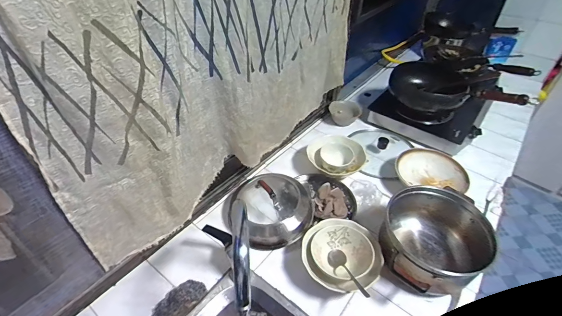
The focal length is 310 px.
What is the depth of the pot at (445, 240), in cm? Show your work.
Edges: (378, 239), (496, 239)
Physical size ≈ 29.5 cm
Size in pixels = 496 − 378 = 118 px
Depth = focal length × physical size ÷ size in pixels = 310 × 29.5 ÷ 118 = 77.5 cm
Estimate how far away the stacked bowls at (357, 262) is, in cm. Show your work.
Edges: (301, 255), (383, 255)
Physical size ≈ 19.7 cm
Size in pixels = 383 − 301 = 82 px
Depth = focal length × physical size ÷ size in pixels = 310 × 19.7 ÷ 82 = 74.5 cm
